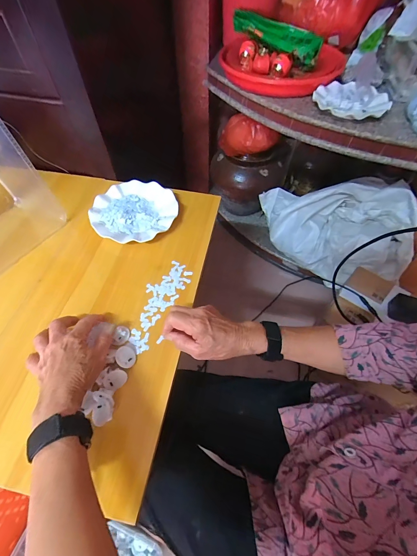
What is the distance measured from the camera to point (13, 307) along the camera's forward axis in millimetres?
522

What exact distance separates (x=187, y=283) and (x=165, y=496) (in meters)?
0.329

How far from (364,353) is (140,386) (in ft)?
1.087

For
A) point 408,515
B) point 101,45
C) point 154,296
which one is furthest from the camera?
point 101,45

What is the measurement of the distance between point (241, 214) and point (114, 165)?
641 mm

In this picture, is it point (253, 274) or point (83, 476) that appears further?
point (253, 274)

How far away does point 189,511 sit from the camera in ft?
1.220

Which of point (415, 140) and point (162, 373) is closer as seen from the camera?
point (162, 373)

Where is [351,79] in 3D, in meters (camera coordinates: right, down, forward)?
(0.395, -0.550, 0.736)

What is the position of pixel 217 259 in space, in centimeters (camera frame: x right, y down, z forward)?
(3.9, -8.0, 116.8)

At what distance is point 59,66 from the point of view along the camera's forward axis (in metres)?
0.491

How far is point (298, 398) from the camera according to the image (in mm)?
481

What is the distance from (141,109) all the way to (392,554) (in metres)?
1.313

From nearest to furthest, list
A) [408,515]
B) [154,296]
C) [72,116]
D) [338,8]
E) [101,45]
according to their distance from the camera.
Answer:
[408,515] → [154,296] → [72,116] → [338,8] → [101,45]

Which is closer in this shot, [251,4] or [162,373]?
[162,373]

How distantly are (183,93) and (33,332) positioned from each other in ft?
3.128

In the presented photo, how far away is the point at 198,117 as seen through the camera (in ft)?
3.457

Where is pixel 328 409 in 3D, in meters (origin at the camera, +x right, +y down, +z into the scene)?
(0.191, 0.212, 0.418)

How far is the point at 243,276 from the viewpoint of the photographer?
112.5 cm

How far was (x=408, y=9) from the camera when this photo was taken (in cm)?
59.2

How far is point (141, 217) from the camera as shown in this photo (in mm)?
575

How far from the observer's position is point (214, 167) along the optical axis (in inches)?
43.08

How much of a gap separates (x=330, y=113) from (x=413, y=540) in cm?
77.8
